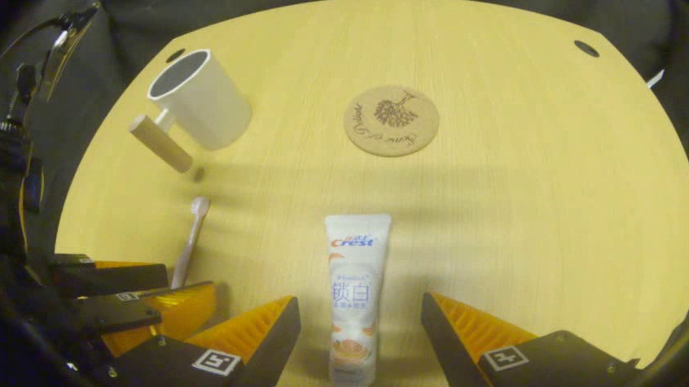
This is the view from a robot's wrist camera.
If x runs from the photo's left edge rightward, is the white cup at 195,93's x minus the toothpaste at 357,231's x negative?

yes

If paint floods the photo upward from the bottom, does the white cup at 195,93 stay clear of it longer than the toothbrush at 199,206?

yes

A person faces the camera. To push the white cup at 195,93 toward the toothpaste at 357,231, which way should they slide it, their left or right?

left

